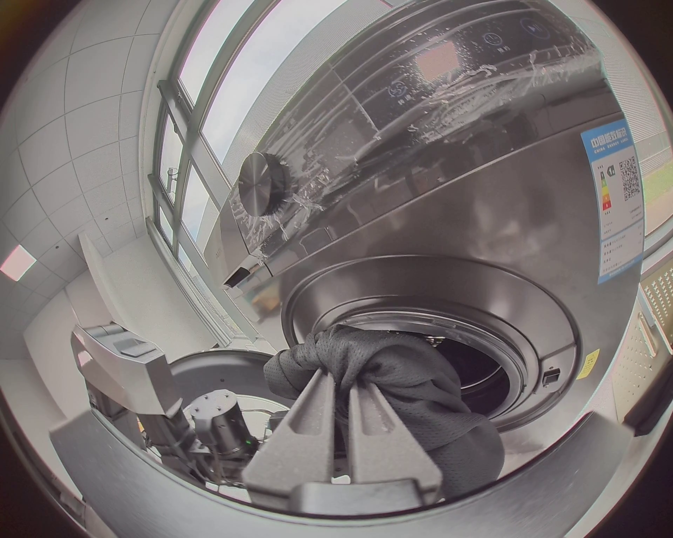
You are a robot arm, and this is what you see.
- Compared with pixel x=362, y=187, is pixel x=274, y=405 closer to the camera?
[A] Yes [B] No
- B
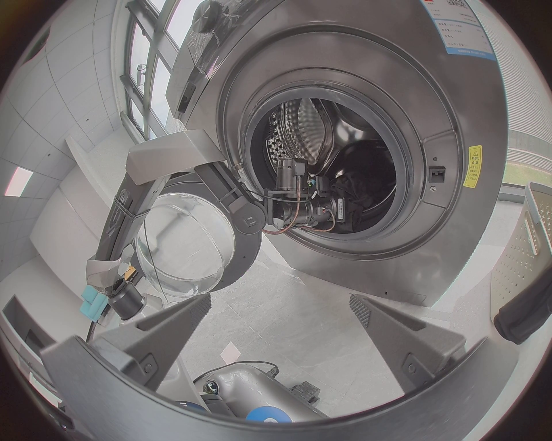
- Compared with pixel x=356, y=135, is pixel x=309, y=309 closer to the camera?
[A] Yes [B] No
- B
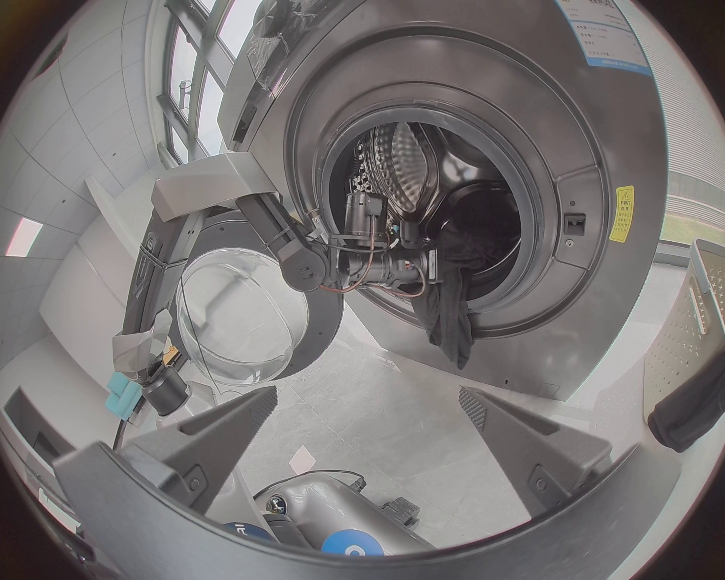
- Compared with pixel x=295, y=118, is pixel x=416, y=427 closer to the camera?
[A] No [B] Yes
- A
